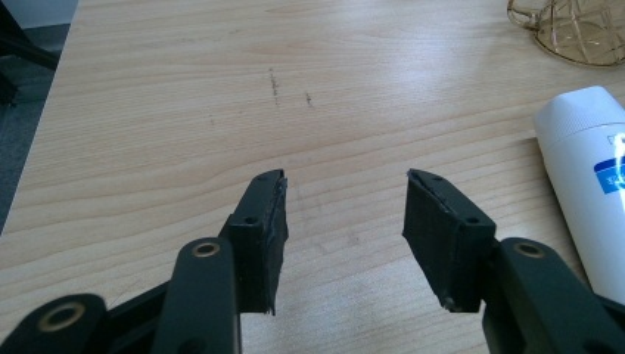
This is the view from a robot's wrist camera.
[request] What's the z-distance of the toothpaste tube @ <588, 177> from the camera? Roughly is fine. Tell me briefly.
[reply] The toothpaste tube @ <588, 177> is at a depth of 14 centimetres.
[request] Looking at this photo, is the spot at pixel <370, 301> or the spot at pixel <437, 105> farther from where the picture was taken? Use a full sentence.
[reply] When the spot at pixel <370, 301> and the spot at pixel <437, 105> are compared by camera distance, the farther is the spot at pixel <437, 105>.
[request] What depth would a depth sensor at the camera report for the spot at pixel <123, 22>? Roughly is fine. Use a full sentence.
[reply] In this image, the depth of the spot at pixel <123, 22> is roughly 27 centimetres.
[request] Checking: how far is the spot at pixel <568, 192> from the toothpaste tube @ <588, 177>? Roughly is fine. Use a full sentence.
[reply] The segment joining the spot at pixel <568, 192> and the toothpaste tube @ <588, 177> has a length of 1 centimetre.
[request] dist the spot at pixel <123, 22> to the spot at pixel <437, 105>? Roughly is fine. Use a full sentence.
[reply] Taking depth into account, the spot at pixel <123, 22> and the spot at pixel <437, 105> are 26 centimetres apart.
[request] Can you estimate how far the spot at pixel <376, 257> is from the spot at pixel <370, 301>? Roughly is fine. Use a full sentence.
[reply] A straight line from the spot at pixel <370, 301> to the spot at pixel <376, 257> would be 2 centimetres long.
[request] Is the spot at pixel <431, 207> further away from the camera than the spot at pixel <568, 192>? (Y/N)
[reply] N.
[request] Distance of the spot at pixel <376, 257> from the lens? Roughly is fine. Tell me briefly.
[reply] The spot at pixel <376, 257> sits 15 centimetres from the camera.
